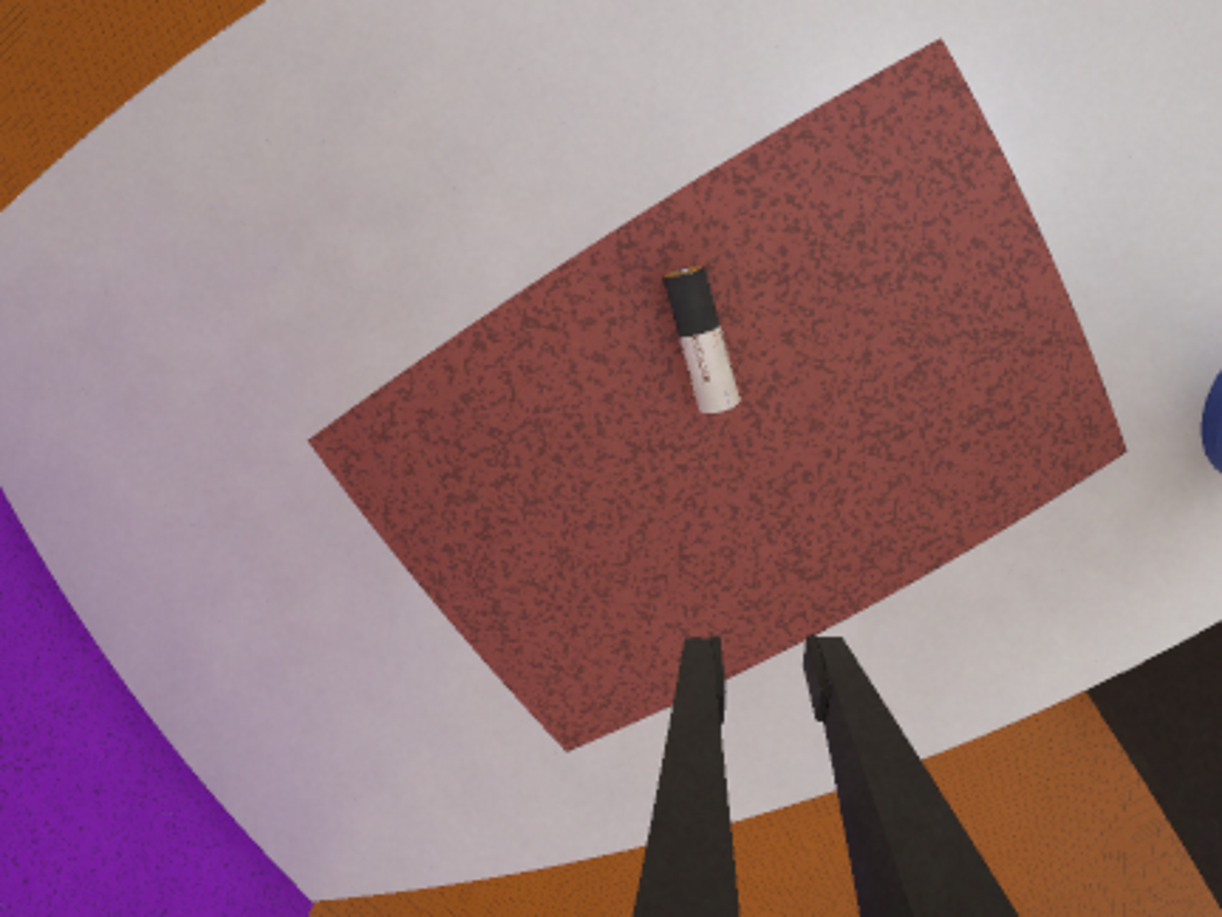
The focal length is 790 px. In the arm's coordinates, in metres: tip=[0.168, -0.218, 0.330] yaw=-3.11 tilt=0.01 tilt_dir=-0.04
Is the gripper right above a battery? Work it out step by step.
Battery: pixel (702, 338)
Going straight down, the gripper lands at: (706, 335)
Error right in the picture ≈ -0.001 m
Error up in the picture ≈ -0.001 m
Picture right, in the arm's axes = (cos(yaw), sin(yaw)) = (cos(-3.11), sin(-3.11)) = (-1.000, -0.032)
Picture up, in the arm's axes = (-sin(yaw), cos(yaw)) = (0.032, -1.000)
Move = error right × picture right + error up × picture up = -0.001 × (-1.000, -0.032) + (-0.001) × (0.032, -1.000) = (0.001, 0.001) m
Target = tip + move = (0.168, -0.218) + (0.001, 0.001) = (0.169, -0.217) m
Distance to move = √(0.001² + 0.001²) = 0.001 m
Lined up (within 0.02 m)? 0.001 < 0.02, so yes
